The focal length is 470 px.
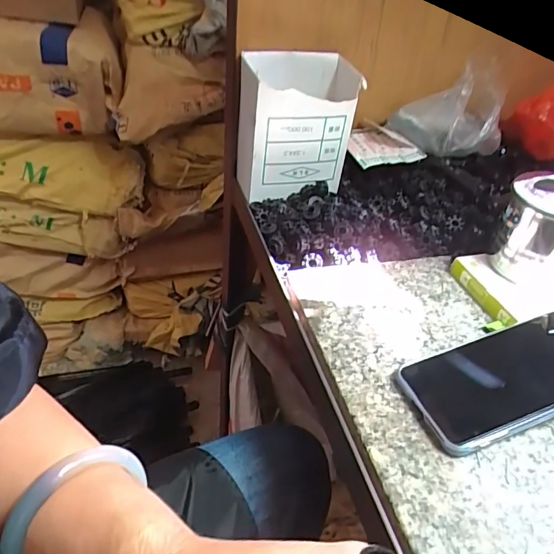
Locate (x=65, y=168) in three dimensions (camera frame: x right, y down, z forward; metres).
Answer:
(-0.448, -0.230, 0.989)

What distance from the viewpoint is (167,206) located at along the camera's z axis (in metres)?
1.151

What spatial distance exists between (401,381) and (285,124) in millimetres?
297

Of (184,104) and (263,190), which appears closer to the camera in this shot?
(263,190)

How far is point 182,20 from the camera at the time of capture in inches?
36.36

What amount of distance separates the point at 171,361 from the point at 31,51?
0.845 meters

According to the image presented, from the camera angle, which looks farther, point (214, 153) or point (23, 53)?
point (214, 153)

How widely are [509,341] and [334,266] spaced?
16.9 centimetres

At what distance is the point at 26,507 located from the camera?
0.205 meters

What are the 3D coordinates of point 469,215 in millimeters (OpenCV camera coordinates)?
(213, -68, 517)

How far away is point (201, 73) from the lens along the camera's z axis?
3.152 feet

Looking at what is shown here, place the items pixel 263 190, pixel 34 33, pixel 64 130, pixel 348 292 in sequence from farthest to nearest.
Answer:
pixel 64 130
pixel 34 33
pixel 263 190
pixel 348 292

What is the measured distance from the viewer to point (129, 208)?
3.348ft

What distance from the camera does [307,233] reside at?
478 millimetres

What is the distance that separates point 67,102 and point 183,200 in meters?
0.336

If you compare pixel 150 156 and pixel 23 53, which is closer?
pixel 23 53

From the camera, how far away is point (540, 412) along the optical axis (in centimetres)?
31.4

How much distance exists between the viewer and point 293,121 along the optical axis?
0.498 meters

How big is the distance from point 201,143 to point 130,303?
528 mm

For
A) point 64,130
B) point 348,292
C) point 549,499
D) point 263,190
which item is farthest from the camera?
point 64,130

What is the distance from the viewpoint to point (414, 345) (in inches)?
15.14

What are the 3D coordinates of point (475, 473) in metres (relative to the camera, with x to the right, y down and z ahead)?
(0.127, 0.125, 0.298)

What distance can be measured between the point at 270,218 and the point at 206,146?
0.556 metres
